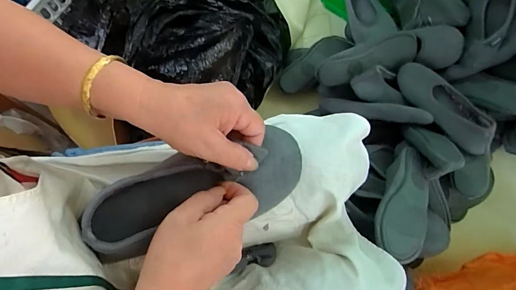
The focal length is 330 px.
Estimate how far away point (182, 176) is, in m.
0.302
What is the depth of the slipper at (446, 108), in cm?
71.4
